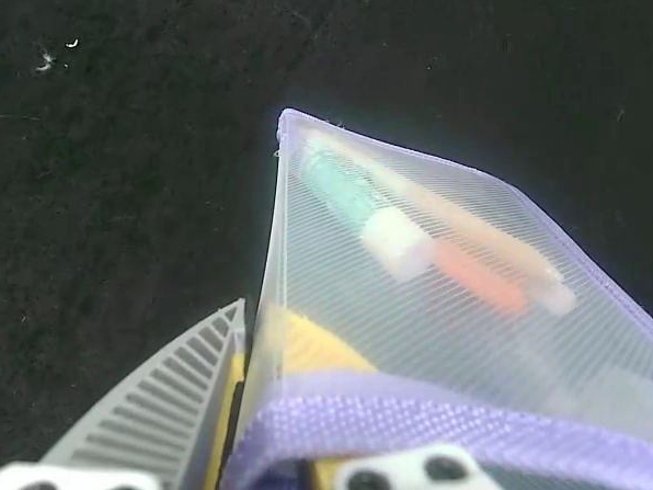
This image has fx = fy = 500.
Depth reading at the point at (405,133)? Approximately 10.9 inches.
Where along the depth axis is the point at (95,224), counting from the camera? Approximately 9.7 inches.
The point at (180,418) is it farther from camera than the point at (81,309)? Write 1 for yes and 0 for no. 0
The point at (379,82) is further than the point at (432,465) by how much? Approximately 7.6 inches.
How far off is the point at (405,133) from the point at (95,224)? Approximately 6.7 inches.
